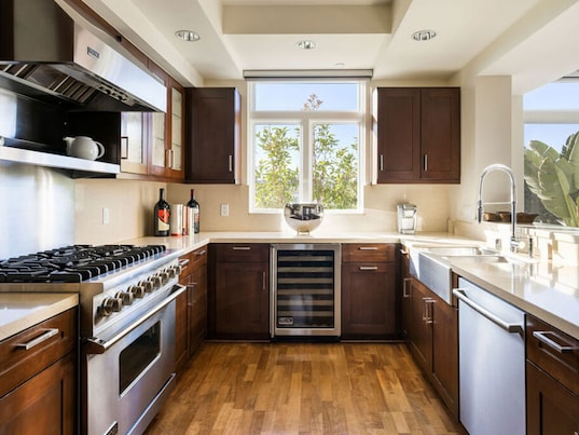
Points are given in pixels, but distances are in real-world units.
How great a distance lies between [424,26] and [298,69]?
1.41m

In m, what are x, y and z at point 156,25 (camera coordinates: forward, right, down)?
(2.58, -0.87, -1.27)

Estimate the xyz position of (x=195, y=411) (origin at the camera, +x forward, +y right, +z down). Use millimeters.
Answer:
(2248, -533, 1108)

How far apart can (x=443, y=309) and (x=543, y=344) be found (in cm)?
96

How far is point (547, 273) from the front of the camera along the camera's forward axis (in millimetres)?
1795

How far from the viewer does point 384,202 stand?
12.6 feet

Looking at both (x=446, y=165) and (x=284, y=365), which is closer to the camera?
(x=284, y=365)

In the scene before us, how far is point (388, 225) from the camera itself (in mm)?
3865

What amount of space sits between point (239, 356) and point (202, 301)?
517 mm

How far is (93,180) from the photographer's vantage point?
258cm

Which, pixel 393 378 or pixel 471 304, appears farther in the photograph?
pixel 393 378

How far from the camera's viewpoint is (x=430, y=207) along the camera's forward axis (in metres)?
3.82

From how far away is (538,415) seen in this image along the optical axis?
129 cm

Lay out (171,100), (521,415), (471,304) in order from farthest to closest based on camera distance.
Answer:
(171,100) > (471,304) > (521,415)

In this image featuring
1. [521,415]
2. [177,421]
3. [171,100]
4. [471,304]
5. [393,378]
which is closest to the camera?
[521,415]

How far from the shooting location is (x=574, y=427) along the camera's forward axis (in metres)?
1.10

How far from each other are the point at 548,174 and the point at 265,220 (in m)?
2.91

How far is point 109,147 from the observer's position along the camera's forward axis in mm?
2314

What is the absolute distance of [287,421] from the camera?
84.2 inches

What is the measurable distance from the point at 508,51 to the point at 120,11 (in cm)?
247

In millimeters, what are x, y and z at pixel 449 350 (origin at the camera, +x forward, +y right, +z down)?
(2117, 881, 731)

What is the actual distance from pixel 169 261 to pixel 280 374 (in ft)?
3.70

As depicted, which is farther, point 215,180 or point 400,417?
point 215,180
